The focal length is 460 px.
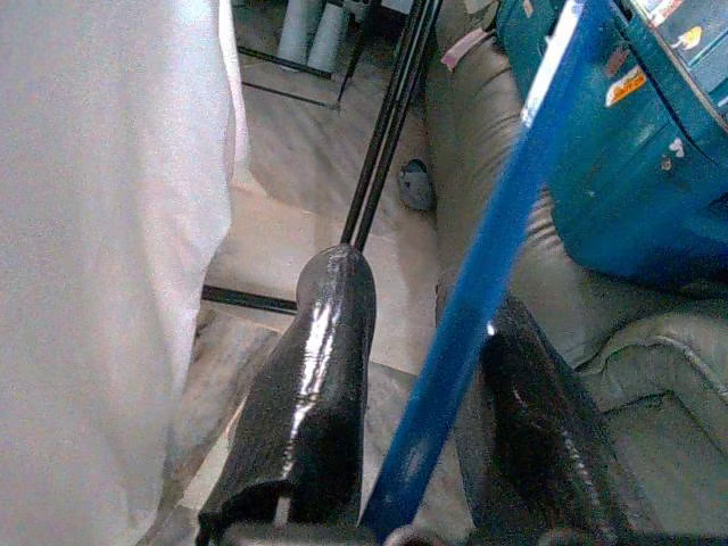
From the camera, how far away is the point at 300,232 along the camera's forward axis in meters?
0.96

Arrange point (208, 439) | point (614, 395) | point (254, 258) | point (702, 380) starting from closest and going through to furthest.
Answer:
1. point (702, 380)
2. point (614, 395)
3. point (208, 439)
4. point (254, 258)

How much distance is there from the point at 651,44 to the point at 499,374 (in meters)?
0.52

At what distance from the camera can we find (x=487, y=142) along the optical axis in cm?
77.7

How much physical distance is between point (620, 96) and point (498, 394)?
520 mm

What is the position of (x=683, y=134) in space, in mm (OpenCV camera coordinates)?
(272, -116, 396)

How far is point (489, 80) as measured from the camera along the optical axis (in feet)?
2.71

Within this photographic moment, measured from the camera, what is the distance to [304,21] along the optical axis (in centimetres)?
114.8

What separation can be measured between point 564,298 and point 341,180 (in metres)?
0.67

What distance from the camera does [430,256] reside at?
1032 mm

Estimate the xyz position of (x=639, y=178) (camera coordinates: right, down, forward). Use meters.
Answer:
(0.259, -0.087, 0.436)

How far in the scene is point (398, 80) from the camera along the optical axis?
2.076 feet

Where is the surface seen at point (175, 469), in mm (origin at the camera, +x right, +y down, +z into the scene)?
(-278, 291, 663)

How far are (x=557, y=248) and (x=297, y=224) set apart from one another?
1.848 ft

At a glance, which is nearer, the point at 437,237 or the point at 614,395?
the point at 614,395

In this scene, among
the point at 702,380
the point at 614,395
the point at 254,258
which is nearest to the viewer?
the point at 702,380

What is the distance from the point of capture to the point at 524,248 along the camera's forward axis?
0.61 metres

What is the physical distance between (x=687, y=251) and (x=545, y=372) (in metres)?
0.47

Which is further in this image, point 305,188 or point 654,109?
point 305,188

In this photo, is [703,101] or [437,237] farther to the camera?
[437,237]

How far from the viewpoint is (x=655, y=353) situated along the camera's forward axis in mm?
425

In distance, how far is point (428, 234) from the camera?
106.8cm

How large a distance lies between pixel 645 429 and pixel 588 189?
0.25 m
